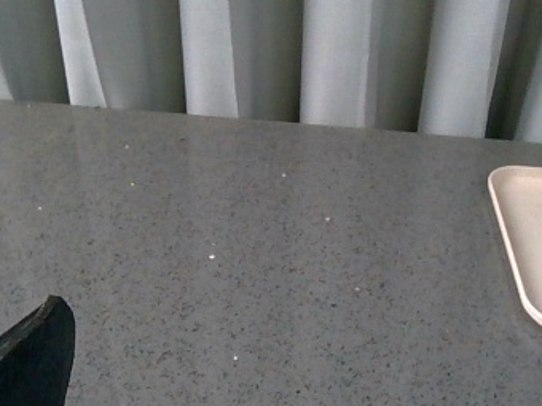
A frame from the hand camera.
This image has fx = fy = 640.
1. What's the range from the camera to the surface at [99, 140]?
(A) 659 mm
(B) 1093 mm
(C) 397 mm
(A) 659 mm
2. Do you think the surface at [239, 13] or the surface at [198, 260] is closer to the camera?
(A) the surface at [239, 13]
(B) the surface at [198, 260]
(B) the surface at [198, 260]
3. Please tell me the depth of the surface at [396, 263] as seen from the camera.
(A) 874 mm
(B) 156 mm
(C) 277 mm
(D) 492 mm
(D) 492 mm
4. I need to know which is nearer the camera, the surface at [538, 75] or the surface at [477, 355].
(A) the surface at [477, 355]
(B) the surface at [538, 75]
(A) the surface at [477, 355]
